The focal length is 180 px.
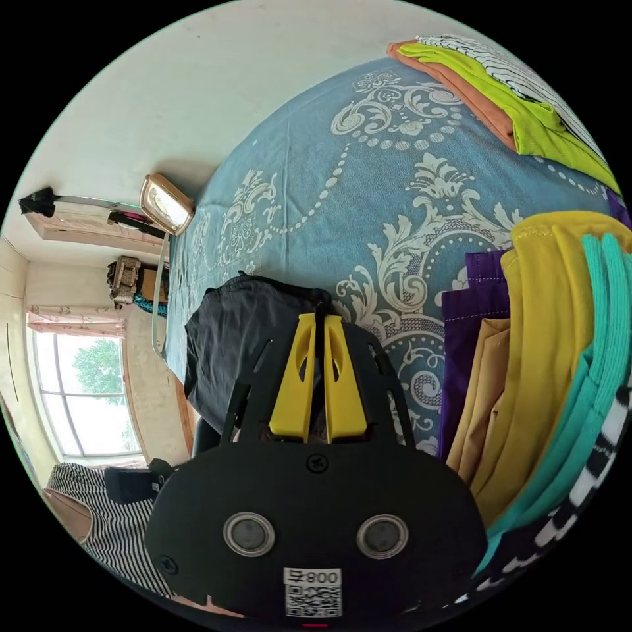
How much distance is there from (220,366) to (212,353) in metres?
0.060

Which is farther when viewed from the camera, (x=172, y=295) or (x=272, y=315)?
(x=172, y=295)

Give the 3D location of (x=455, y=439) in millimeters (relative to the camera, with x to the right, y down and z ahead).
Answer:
(115, 98, 107)

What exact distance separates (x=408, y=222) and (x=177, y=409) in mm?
4091

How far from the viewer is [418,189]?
15.2 centimetres

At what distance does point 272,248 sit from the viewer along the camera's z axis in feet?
0.991

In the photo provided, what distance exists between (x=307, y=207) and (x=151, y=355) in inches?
141.67

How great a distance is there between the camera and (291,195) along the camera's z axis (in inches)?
11.09

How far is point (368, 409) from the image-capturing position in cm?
6.5

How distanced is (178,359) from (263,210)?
809 millimetres

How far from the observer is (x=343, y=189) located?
0.212 metres

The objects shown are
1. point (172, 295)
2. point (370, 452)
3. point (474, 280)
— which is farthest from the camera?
point (172, 295)

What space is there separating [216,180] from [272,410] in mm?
919

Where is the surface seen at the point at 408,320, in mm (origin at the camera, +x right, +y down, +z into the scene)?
(87, 0, 162)

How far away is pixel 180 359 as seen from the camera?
70.5 cm

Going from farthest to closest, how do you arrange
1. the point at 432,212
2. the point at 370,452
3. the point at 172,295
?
the point at 172,295, the point at 432,212, the point at 370,452

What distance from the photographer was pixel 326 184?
0.764 feet

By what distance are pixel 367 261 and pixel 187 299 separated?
0.762 m

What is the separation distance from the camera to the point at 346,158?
8.26 inches

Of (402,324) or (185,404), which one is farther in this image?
(185,404)

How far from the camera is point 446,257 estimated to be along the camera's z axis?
13.9 centimetres

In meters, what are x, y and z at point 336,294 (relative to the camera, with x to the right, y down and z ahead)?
(0.024, -0.030, 0.214)

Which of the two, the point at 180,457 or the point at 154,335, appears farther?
the point at 180,457
